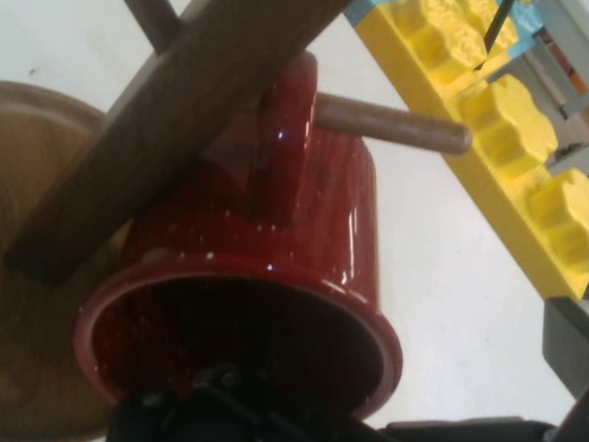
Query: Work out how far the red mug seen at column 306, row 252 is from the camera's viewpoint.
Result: approximately 169 millimetres
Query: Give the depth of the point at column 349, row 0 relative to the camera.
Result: approximately 132 millimetres
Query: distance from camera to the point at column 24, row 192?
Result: approximately 252 millimetres
